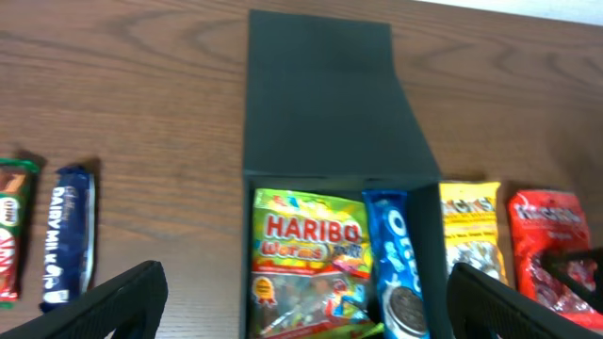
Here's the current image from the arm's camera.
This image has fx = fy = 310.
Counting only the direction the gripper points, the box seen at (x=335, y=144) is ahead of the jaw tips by 225 mm.
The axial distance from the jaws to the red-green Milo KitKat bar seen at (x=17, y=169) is 196 mm.
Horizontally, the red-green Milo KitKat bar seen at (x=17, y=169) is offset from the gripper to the left.
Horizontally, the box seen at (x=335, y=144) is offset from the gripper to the right.
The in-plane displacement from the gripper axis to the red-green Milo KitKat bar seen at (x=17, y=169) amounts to 282 mm left and 59 mm down.
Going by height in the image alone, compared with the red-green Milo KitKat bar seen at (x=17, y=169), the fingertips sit lower.
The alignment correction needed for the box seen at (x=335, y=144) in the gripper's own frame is 33 mm right and 44 mm down.
